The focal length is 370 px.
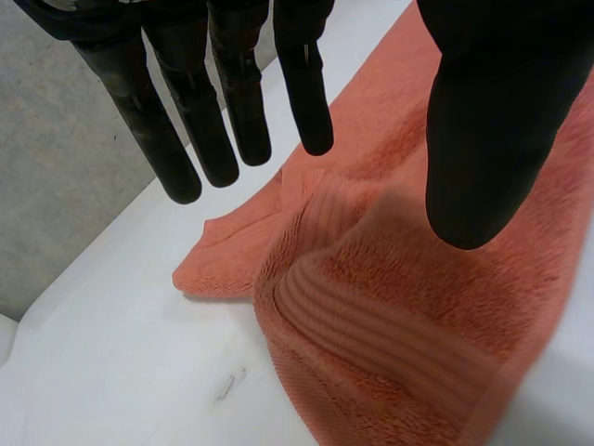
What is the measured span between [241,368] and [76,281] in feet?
1.538

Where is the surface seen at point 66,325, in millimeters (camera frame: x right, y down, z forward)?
(-294, 126, 458)

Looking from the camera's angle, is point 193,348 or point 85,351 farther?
point 85,351

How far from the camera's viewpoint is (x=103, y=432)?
10.31 inches

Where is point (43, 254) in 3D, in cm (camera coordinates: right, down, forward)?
(-45.7, 5.0, 64.8)

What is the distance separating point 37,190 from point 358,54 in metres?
0.570

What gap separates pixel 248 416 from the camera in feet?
0.647

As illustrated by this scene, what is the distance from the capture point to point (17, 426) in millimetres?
352

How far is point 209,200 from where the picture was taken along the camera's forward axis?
0.439 metres

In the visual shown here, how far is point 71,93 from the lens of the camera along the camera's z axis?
2.007 feet

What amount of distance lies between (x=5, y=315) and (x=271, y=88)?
608 mm

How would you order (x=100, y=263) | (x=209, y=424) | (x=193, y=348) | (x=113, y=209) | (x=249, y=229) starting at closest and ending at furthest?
(x=209, y=424) → (x=193, y=348) → (x=249, y=229) → (x=100, y=263) → (x=113, y=209)

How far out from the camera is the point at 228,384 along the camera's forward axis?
0.221 meters

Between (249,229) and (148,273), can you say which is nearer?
(249,229)

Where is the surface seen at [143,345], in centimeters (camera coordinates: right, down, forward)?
(-13.2, 10.2, 30.9)

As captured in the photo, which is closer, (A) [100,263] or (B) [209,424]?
(B) [209,424]

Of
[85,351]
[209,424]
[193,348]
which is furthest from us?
[85,351]

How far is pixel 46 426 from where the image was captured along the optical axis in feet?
1.043

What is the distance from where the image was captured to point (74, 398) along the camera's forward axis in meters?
0.320

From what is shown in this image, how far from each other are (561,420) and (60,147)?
73.4cm

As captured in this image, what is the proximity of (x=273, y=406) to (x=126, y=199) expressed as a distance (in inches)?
24.12

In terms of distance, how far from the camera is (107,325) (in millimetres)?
381

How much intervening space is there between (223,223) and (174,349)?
0.397ft
